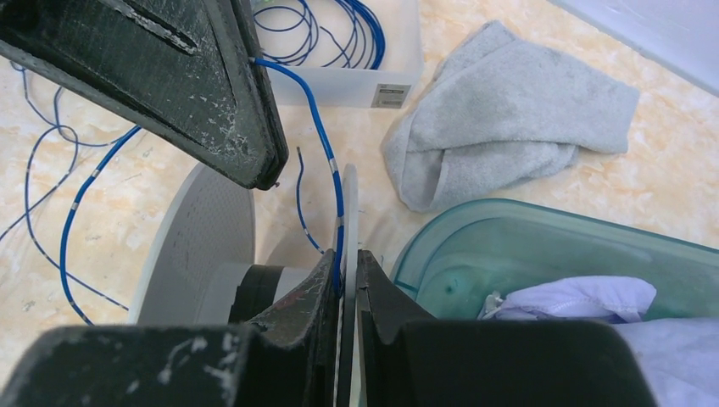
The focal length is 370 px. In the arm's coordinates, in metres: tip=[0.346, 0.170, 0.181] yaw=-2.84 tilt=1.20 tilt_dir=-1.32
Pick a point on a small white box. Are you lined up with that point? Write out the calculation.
Small white box: at (353, 88)
Going straight down, the gripper lands at: (327, 294)
Offset right in the picture ≈ 0.015 m
Offset up in the picture ≈ 0.172 m
Picture right, in the arm's axes = (cos(yaw), sin(yaw)) = (cos(-2.84), sin(-2.84)) = (-0.955, -0.297)
Picture up, in the arm's axes = (-sin(yaw), cos(yaw)) = (0.297, -0.955)
Move = offset right × picture right + offset up × picture up = 0.015 × (-0.955, -0.297) + 0.172 × (0.297, -0.955) = (0.037, -0.169) m
Target = tip + move = (0.346, 0.170) + (0.037, -0.169) = (0.383, 0.001) m
Length of the move = √(0.037² + (-0.169)²) = 0.173 m
Lined up (within 0.02 m)? 0.173 ≥ 0.02, so no
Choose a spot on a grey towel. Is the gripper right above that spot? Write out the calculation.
Grey towel: at (520, 105)
Going straight down, the gripper lands at: (327, 294)
Offset right in the picture ≈ 0.160 m
Offset up in the picture ≈ 0.159 m
Picture right, in the arm's axes = (cos(yaw), sin(yaw)) = (cos(-2.84), sin(-2.84)) = (-0.955, -0.297)
Picture up, in the arm's axes = (-sin(yaw), cos(yaw)) = (0.297, -0.955)
Move = offset right × picture right + offset up × picture up = 0.160 × (-0.955, -0.297) + 0.159 × (0.297, -0.955) = (-0.106, -0.199) m
Target = tip + move = (0.346, 0.170) + (-0.106, -0.199) = (0.240, -0.029) m
Length of the move = √((-0.106)² + (-0.199)²) = 0.225 m
Lined up (within 0.02 m)? 0.225 ≥ 0.02, so no
